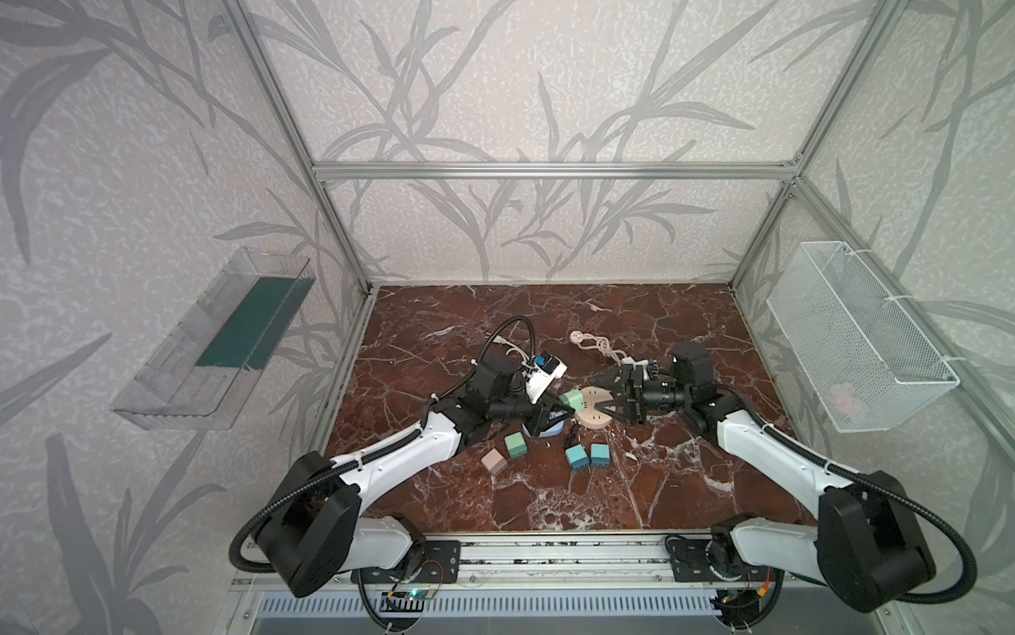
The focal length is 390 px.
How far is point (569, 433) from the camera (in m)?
0.919
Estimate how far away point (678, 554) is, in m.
0.756
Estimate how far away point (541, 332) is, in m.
1.128
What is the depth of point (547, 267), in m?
1.242
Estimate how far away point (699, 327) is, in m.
1.144
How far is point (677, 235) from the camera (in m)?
1.161
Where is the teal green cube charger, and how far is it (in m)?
(599, 452), 0.878 m
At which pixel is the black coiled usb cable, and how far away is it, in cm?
(573, 438), 90.7 cm
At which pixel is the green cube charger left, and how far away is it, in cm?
(517, 447), 87.8 cm
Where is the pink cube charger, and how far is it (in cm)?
(493, 460), 85.9 cm
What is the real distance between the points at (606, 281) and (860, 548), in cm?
93.3
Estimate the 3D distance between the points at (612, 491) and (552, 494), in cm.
13.1
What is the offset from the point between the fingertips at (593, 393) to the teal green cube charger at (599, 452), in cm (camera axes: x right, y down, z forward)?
2.9, 15.0, 9.6
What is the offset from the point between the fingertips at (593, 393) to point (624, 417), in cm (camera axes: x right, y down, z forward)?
5.6, 4.0, -2.9
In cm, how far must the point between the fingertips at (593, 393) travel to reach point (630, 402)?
8.3
